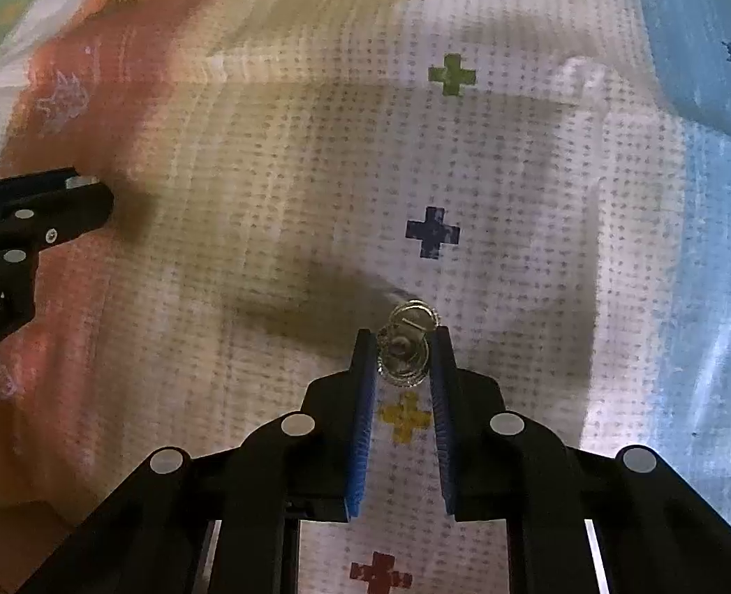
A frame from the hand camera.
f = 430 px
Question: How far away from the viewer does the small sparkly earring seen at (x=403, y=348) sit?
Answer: 12.7 cm

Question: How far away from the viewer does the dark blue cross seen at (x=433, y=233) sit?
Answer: 12.9 cm

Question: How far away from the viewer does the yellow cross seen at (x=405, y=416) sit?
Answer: 12.6 cm

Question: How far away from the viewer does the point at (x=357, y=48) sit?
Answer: 13.8 cm

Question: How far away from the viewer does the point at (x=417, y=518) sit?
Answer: 12.1 cm

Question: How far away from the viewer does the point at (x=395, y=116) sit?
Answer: 13.5 cm

